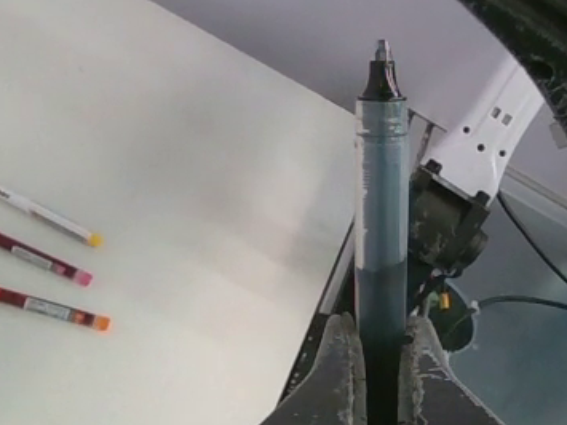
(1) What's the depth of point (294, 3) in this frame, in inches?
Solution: About 33.4 inches from the camera.
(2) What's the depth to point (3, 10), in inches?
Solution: 29.1 inches or so.
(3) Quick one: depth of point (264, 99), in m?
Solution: Looks like 0.795 metres.
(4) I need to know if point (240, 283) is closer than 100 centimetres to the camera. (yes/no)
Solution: yes
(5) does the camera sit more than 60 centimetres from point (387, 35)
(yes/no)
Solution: yes
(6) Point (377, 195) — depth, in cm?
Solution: Approximately 11.9 centimetres.
